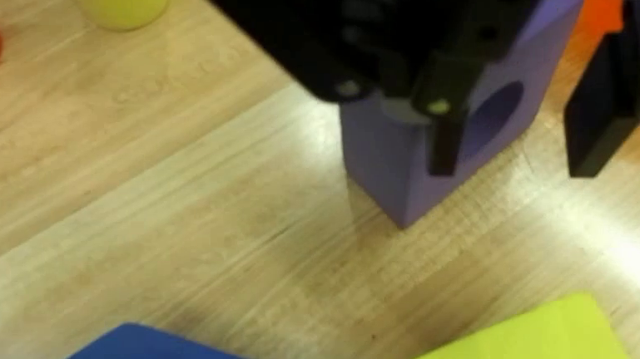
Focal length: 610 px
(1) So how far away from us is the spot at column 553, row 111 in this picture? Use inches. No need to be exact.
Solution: 13 in
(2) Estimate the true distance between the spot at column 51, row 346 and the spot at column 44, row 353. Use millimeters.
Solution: 4 mm
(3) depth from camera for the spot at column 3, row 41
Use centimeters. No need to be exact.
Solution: 38 cm
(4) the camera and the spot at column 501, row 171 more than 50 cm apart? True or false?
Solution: False
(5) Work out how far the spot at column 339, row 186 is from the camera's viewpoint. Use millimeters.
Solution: 315 mm
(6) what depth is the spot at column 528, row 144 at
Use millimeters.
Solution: 315 mm
